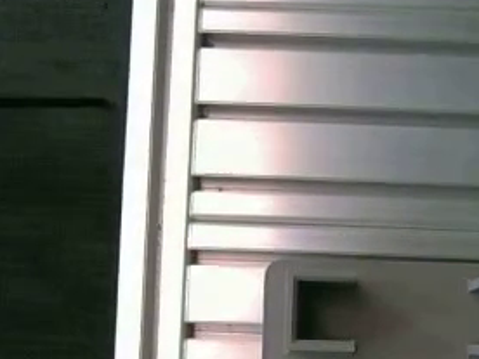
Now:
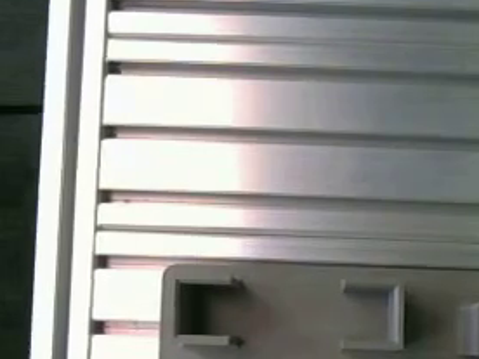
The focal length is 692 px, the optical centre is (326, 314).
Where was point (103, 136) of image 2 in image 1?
[195, 116]
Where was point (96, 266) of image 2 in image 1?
[188, 261]
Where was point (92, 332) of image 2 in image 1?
[184, 335]
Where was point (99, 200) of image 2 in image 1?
[192, 188]
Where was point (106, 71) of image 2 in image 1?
[199, 45]
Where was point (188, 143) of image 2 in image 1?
[292, 124]
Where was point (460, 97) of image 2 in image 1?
out of view
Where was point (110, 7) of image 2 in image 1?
out of view
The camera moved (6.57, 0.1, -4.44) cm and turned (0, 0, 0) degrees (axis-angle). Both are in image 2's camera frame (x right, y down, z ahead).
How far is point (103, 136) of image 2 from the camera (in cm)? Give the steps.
In image 1: (195, 116)
Lens distortion: small
Corrected for the turn = (195, 116) rotated by (0, 0, 0) degrees = (195, 116)
Disparity in x = 195 - 103 = 92 px
Pixels from centre = 195 - 326 = -131 px
Depth = (focal length * move right - pixels from centre * move ahead) / disparity = (692 * 6.57 - (-131) * (-4.44)) / 92 = (4546.44 - 581.64) / 92 = 3964.8 / 92 = 43.1 cm
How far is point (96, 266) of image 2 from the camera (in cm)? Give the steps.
In image 1: (188, 261)
Lens distortion: small
Corrected for the turn = (188, 261) rotated by (0, 0, 0) degrees = (188, 261)
Disparity in x = 188 - 96 = 92 px
Pixels from centre = 188 - 326 = -138 px
Depth = (focal length * move right - pixels from centre * move ahead) / disparity = (692 * 6.57 - (-138) * (-4.44)) / 92 = (4546.44 - 612.72) / 92 = 3933.72 / 92 = 42.8 cm
